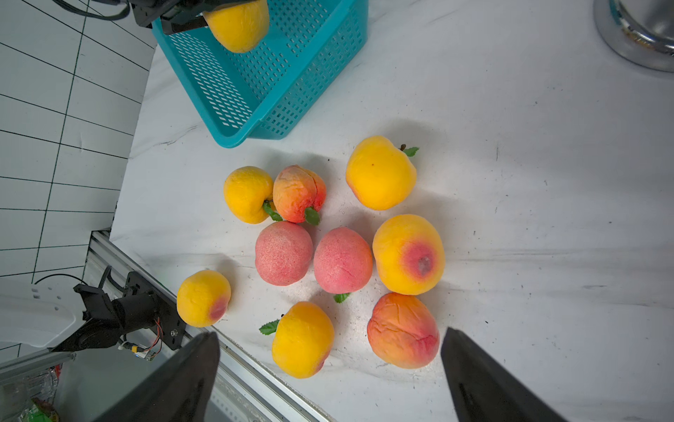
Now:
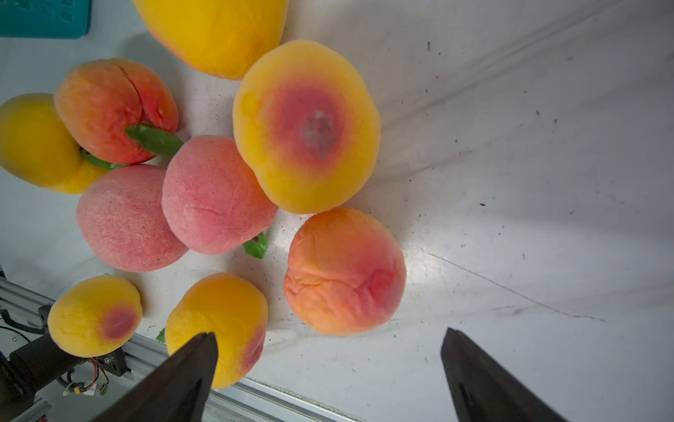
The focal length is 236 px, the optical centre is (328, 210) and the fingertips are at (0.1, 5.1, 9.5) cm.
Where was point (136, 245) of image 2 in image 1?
[285, 270]
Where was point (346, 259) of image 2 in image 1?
[415, 323]
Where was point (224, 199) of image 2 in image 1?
[356, 269]
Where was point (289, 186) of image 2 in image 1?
[400, 280]
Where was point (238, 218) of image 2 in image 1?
[358, 280]
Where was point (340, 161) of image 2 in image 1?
[427, 279]
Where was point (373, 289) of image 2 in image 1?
[426, 343]
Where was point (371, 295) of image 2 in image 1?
[425, 345]
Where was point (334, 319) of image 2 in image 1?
[402, 352]
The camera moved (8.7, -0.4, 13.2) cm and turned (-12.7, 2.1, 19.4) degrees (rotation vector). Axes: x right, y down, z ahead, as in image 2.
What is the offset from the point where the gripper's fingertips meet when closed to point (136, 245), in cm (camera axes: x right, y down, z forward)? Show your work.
Same point in image 1: (285, 270)
Lens distortion: small
Without the rotation = (285, 270) rotated by (12.7, -2.1, -19.4) degrees = (291, 229)
Shift in x = 291 − 136 = 155 px
Pixels from centre = 291 − 328 = -37 px
Depth = (focal length × move right − pixels from centre × move ahead) ÷ shift = (236 × 8.7 − (-37) × 13.2) ÷ 155 = (2053.2 − (-488.4)) ÷ 155 = 2541.6 ÷ 155 = 16.4 cm
Right of the camera = (x − centre x) × depth ÷ focal length = (136 − 328) × 16.4 ÷ 236 = -13.3 cm
Down from the camera = (y − centre y) × depth ÷ focal length = (245 − 210) × 16.4 ÷ 236 = 2.4 cm
Offset = (right, down, depth) − fingertips = (-13.3, 2.4, 16.4) − (0.1, 5.1, 9.5) = (-13.4, -2.7, 6.9) cm
Between the fingers? no
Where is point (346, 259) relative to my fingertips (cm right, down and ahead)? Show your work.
Same point in image 1: (415, 323)
Lens distortion: small
Without the rotation = (415, 323) rotated by (12.7, -2.1, -19.4) degrees = (422, 234)
Shift in x = 422 − 346 = 76 px
Pixels from centre = 422 − 328 = 94 px
Depth = (focal length × move right − pixels from centre × move ahead) ÷ shift = (236 × 8.7 − 94 × 13.2) ÷ 76 = (2053.2 − 1240.8) ÷ 76 = 812.4 ÷ 76 = 10.7 cm
Right of the camera = (x − centre x) × depth ÷ focal length = (346 − 328) × 10.7 ÷ 236 = 0.8 cm
Down from the camera = (y − centre y) × depth ÷ focal length = (259 − 210) × 10.7 ÷ 236 = 2.2 cm
Offset = (right, down, depth) − fingertips = (0.8, 2.2, 10.7) − (0.1, 5.1, 9.5) = (0.7, -2.9, 1.2) cm
Between the fingers? no
